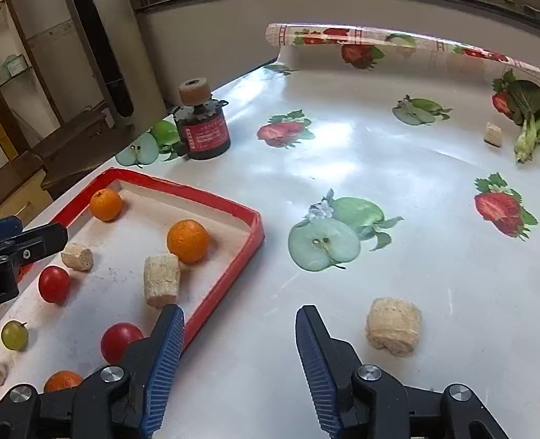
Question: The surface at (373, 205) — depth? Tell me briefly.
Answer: The surface at (373, 205) is at a depth of 27.8 centimeters.

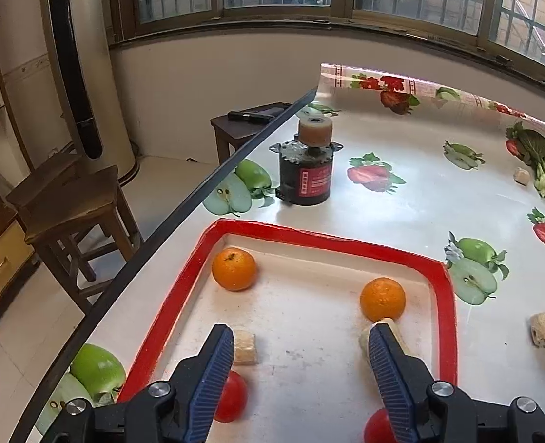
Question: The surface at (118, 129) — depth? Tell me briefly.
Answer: The surface at (118, 129) is at a depth of 164.6 centimeters.

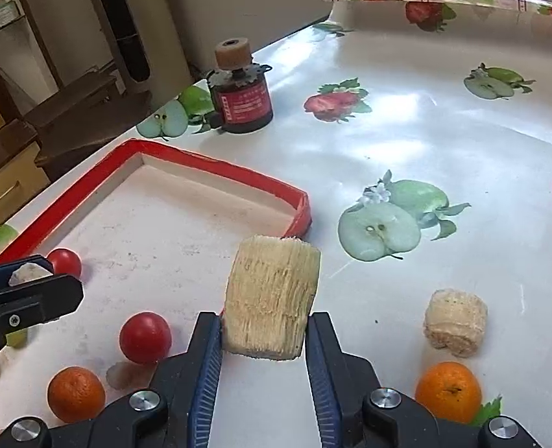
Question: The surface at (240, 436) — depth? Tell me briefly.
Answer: The surface at (240, 436) is at a depth of 19.3 centimeters.

